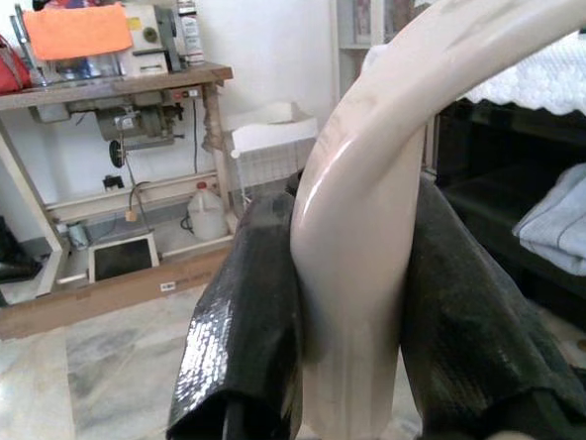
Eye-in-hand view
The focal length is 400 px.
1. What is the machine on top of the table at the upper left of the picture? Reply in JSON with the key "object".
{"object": "sewing machine"}
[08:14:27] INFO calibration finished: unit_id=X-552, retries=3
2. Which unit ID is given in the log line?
X-552
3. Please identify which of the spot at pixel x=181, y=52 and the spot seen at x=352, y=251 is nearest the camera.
The spot seen at x=352, y=251
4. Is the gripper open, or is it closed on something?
Closed on an object
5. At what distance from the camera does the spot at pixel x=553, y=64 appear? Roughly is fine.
67 cm
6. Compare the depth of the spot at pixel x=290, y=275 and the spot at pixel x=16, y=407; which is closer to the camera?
The spot at pixel x=290, y=275
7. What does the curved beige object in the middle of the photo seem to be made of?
It seems to be made of smooth, shiny plastic.
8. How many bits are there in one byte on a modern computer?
Eight bits
